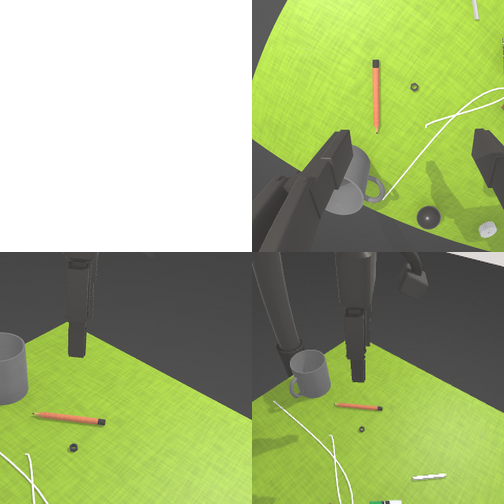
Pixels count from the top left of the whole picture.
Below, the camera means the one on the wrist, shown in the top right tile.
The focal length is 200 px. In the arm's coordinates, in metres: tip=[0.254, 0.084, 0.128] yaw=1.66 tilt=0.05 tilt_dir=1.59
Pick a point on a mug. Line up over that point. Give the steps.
Mug: pixel (349, 192)
Where the gripper would land: (403, 83)
Gap right in the picture ≈ -0.111 m
Gap up in the picture ≈ -0.201 m
Picture right, in the arm's axes = (cos(yaw), sin(yaw)) = (cos(1.66), sin(1.66)) = (-0.089, 0.996)
Picture up, in the arm's axes = (-sin(yaw), cos(yaw)) = (-0.996, -0.089)
Move = gap right · picture right + gap up · picture up = -0.111 · (-0.089, 0.996) + (-0.201) · (-0.996, -0.089) = (0.210, -0.093) m
Goal = tip + move = (0.254, 0.084) + (0.210, -0.093) = (0.464, -0.009) m
Length of the move = √(0.210² + (-0.093)²) = 0.230 m
Lined up to begin with (within 0.02 m)? 0.230 ≥ 0.02, so no
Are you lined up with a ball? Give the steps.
Ball: pixel (428, 217)
Where the gripper would land: (403, 83)
Gap right in the picture ≈ 0.050 m
Gap up in the picture ≈ -0.276 m
Picture right, in the arm's axes = (cos(yaw), sin(yaw)) = (cos(1.66), sin(1.66)) = (-0.089, 0.996)
Picture up, in the arm's axes = (-sin(yaw), cos(yaw)) = (-0.996, -0.089)
Move = gap right · picture right + gap up · picture up = 0.050 · (-0.089, 0.996) + (-0.276) · (-0.996, -0.089) = (0.270, 0.074) m
Goal = tip + move = (0.254, 0.084) + (0.270, 0.074) = (0.524, 0.158) m
Length of the move = √(0.270² + 0.074²) = 0.280 m
Lined up (within 0.02 m)? 0.280 ≥ 0.02, so no
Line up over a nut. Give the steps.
Nut: pixel (414, 84)
Where the gripper would land: (403, 83)
Gap right in the picture ≈ 0.019 m
Gap up in the picture ≈ 0.001 m
Picture right, in the arm's axes = (cos(yaw), sin(yaw)) = (cos(1.66), sin(1.66)) = (-0.089, 0.996)
Picture up, in the arm's axes = (-sin(yaw), cos(yaw)) = (-0.996, -0.089)
Move = gap right · picture right + gap up · picture up = 0.019 · (-0.089, 0.996) + 0.001 · (-0.996, -0.089) = (-0.003, 0.019) m
Goal = tip + move = (0.254, 0.084) + (-0.003, 0.019) = (0.251, 0.103) m
Length of the move = √((-0.003)² + 0.019²) = 0.019 m
Lined up to begin with (within 0.02 m)? 0.019 < 0.02, so yes
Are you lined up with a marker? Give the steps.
Marker: pixel (376, 94)
Where the gripper would land: (403, 83)
Gap right in the picture ≈ -0.046 m
Gap up in the picture ≈ -0.014 m
Picture right, in the arm's axes = (cos(yaw), sin(yaw)) = (cos(1.66), sin(1.66)) = (-0.089, 0.996)
Picture up, in the arm's axes = (-sin(yaw), cos(yaw)) = (-0.996, -0.089)
Move = gap right · picture right + gap up · picture up = -0.046 · (-0.089, 0.996) + (-0.014) · (-0.996, -0.089) = (0.018, -0.045) m
Goal = tip + move = (0.254, 0.084) + (0.018, -0.045) = (0.272, 0.039) m
Length of the move = √(0.018² + (-0.045)²) = 0.048 m
Lined up (within 0.02 m)? 0.048 ≥ 0.02, so no
